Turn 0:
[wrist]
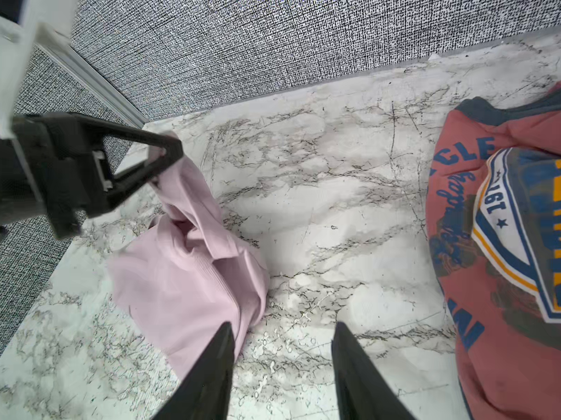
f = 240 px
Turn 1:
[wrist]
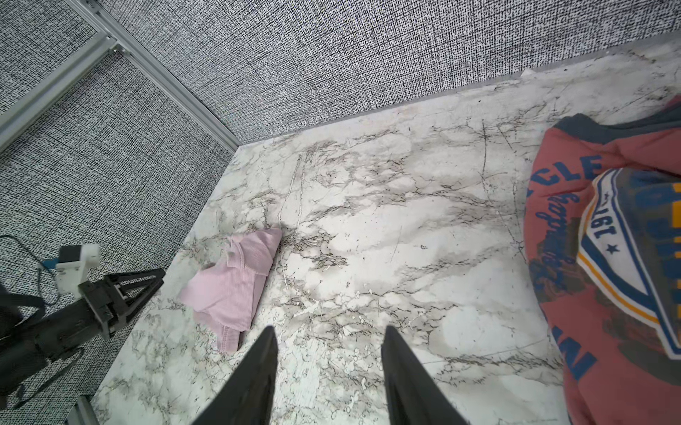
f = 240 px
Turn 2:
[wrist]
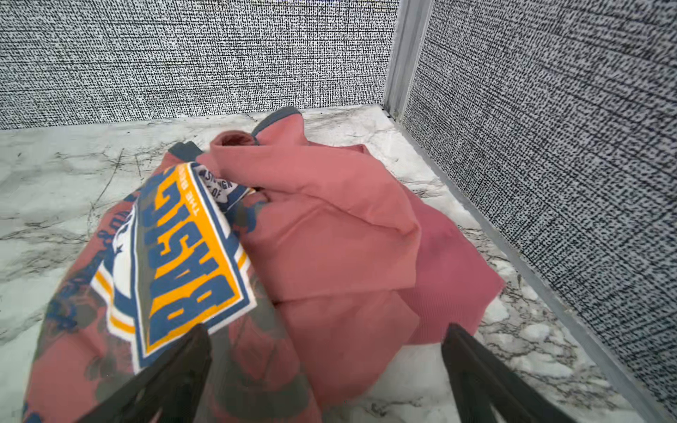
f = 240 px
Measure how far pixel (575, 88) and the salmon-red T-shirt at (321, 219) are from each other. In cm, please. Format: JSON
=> {"result_cm": 25.6}
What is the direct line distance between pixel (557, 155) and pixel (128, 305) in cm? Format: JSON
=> {"result_cm": 35.8}
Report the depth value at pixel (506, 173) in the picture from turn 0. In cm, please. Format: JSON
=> {"result_cm": 18.5}
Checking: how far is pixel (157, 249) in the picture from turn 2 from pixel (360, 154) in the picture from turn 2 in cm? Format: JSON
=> {"result_cm": 13.4}
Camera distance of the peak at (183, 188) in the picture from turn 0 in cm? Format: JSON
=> {"result_cm": 20.7}
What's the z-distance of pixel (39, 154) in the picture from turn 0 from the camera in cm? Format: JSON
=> {"result_cm": 12.8}
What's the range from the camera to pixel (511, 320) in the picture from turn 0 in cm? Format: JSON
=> {"result_cm": 16.6}
